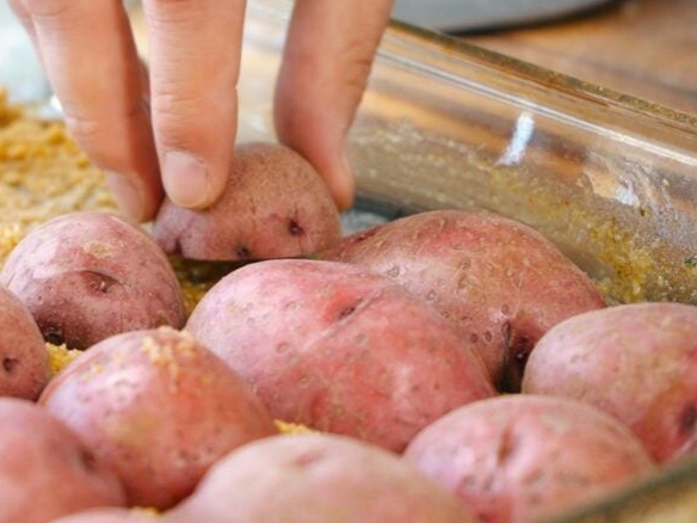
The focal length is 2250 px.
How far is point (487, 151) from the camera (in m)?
0.682
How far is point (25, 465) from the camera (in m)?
0.452
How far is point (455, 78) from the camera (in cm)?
68.9
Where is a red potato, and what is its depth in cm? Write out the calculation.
Position in the image: (338, 348)
Endpoints: (201, 301), (487, 397)
Size in pixels = sqrt((487 - 201)^2 + (397 - 301)^2) = 302 px
Physical size ≈ 7.0 cm
Distance = focal length * physical size / size in pixels = 2250 * 7.0 / 302 = 52.2 cm
